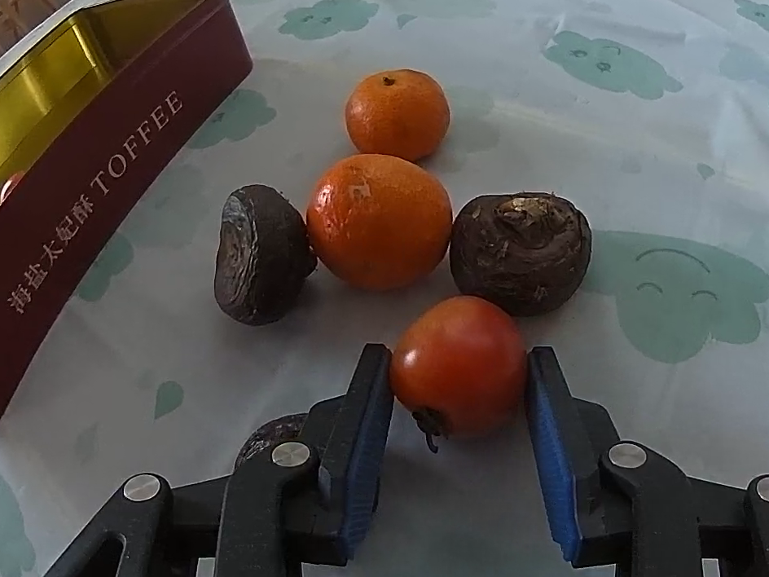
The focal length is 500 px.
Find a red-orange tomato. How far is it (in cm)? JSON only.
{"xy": [459, 364], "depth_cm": 10.3}
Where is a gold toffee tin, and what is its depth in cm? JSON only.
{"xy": [129, 159], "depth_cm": 18.3}
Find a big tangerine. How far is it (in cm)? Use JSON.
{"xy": [379, 222], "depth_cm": 12.7}
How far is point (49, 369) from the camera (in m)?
0.14
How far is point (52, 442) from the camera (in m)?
0.12
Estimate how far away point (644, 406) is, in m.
0.12
